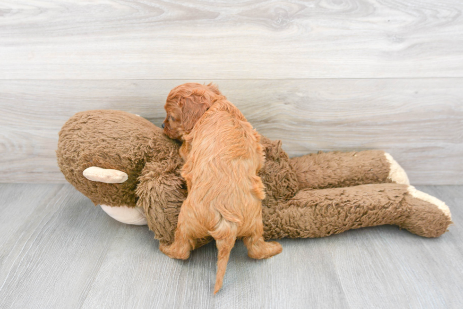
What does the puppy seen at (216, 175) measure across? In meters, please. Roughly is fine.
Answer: 0.13 meters wide.
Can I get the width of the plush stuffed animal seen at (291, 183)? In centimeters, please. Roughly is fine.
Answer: Around 22 centimeters across.
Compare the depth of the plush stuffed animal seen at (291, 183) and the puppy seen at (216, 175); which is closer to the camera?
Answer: That would be the puppy.
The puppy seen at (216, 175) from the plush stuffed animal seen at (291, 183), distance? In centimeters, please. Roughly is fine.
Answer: Just about 22 centimeters.
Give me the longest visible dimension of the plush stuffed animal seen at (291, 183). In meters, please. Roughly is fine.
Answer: Looks like 0.76 meters.
